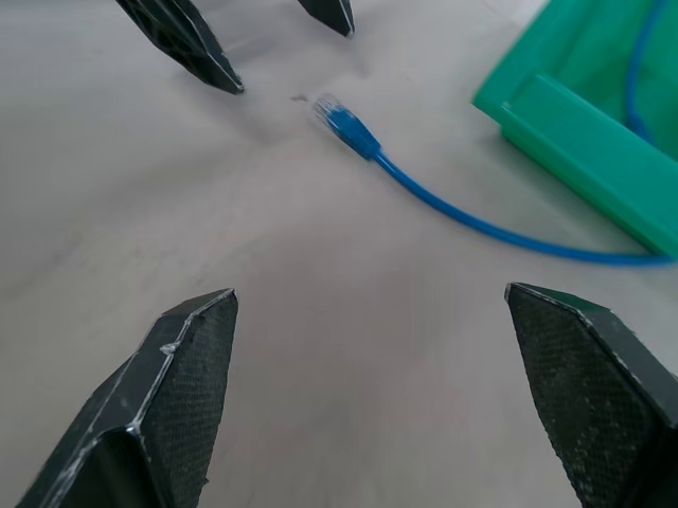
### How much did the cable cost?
Can't tell from the photo.

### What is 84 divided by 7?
84 divided by 7 is 12.

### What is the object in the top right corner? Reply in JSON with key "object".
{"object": "green plastic bin"}

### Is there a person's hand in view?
No, there is no hand in view.

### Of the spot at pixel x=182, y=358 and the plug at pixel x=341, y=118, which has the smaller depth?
the spot at pixel x=182, y=358

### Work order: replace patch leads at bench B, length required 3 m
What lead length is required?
The required length is 3 m.

